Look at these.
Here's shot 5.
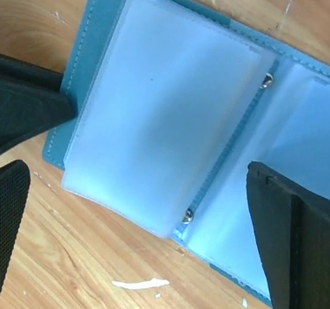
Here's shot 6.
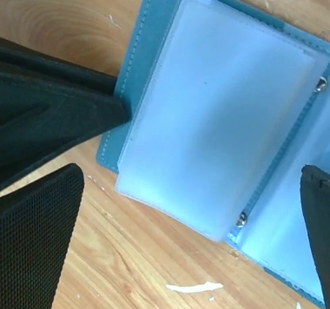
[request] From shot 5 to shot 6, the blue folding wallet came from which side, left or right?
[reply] left
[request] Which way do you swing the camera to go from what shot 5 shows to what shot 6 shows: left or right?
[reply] left
